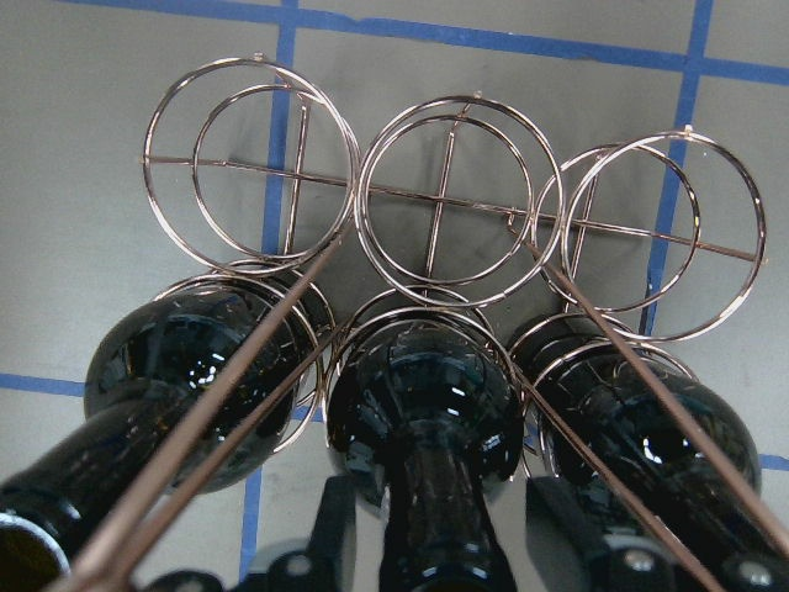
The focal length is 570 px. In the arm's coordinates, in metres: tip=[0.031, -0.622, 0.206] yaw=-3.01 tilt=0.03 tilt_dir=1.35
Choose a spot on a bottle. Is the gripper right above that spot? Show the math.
Bottle: pixel (425, 418)
Spot straight below the gripper: (420, 349)
Gap right in the picture ≈ -0.003 m
Gap up in the picture ≈ 0.016 m, ignoring height (the point only appears below the landing spot because of the viewpoint)
Picture right, in the arm's axes = (cos(yaw), sin(yaw)) = (cos(-3.01), sin(-3.01)) = (-0.991, -0.131)
Picture up, in the arm's axes = (-sin(yaw), cos(yaw)) = (0.131, -0.991)
Move = gap right × picture right + gap up × picture up = -0.003 × (-0.991, -0.131) + 0.016 × (0.131, -0.991) = (0.005, -0.015) m
Target = tip + move = (0.031, -0.622) + (0.005, -0.015) = (0.036, -0.637) m
Length of the move = √(0.005² + (-0.015)²) = 0.016 m
Lined up (within 0.02 m)? 0.016 < 0.02, so yes
